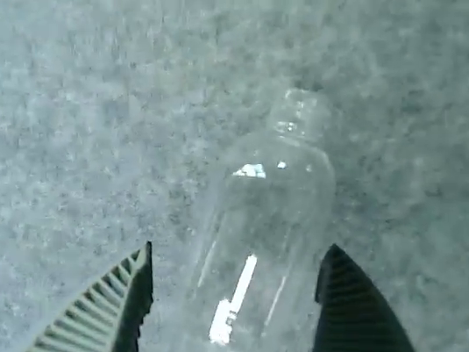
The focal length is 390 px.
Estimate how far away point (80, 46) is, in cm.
17.2
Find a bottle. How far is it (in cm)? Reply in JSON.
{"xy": [273, 183], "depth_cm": 15.6}
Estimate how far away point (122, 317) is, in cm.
9.6
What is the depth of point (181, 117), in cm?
16.4
